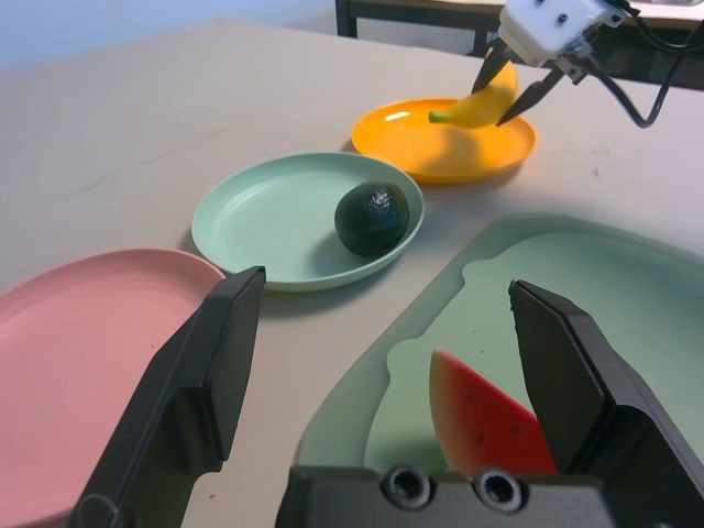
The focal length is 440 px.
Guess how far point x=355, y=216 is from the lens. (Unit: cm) 33.1 centimetres
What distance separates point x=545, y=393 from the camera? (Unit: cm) 10.4 centimetres
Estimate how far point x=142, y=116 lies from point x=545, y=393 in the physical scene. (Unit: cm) 68.9 centimetres
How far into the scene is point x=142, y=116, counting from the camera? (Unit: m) 0.637 metres
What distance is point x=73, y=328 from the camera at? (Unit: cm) 31.6 centimetres
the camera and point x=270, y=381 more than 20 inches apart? nope
